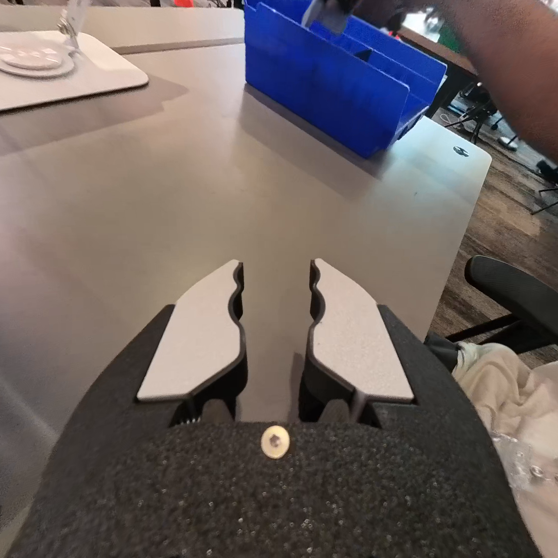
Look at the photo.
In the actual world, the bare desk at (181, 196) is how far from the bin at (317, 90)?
Somewhere around 27.6 cm.
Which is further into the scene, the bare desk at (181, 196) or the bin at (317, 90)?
The bin, I'd say.
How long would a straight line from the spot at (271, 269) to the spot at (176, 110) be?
Roughly 28.1 cm in a straight line.
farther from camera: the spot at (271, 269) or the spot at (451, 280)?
The spot at (451, 280) is further.
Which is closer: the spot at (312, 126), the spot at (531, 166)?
Looks like the spot at (312, 126).
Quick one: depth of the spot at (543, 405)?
Around 30.7 cm.
